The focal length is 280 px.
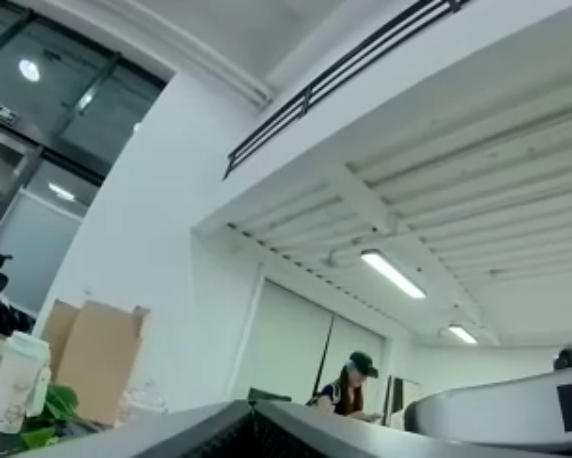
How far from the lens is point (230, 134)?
404.2 cm

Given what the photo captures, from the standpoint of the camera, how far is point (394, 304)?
4624mm

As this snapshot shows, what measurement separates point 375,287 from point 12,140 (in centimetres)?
534.6

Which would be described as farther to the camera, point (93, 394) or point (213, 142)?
point (213, 142)

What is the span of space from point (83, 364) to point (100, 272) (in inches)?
38.81

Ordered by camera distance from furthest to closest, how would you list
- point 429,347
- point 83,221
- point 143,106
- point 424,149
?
point 429,347
point 143,106
point 83,221
point 424,149

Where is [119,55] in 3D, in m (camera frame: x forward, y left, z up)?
(3.557, 2.399, 2.692)

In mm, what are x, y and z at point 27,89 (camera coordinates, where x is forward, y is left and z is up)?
(2675, 3267, 1952)

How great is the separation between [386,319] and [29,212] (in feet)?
19.674

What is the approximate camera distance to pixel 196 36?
3830mm

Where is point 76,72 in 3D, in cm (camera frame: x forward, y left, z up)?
(314.6, 283.7, 229.9)

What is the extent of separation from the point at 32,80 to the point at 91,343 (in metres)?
3.527

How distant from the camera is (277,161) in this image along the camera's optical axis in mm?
2264

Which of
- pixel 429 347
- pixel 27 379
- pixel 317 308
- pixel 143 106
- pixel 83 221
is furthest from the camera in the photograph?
pixel 429 347

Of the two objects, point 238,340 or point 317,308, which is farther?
point 317,308

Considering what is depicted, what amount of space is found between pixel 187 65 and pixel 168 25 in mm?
640

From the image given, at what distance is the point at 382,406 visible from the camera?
4.598 m

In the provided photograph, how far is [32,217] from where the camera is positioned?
2.527m

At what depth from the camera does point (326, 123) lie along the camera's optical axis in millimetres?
1912

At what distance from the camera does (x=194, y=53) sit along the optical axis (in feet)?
12.234

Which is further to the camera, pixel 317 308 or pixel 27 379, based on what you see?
pixel 317 308

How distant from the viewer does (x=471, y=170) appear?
1.995 metres

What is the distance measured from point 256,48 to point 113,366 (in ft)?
14.970
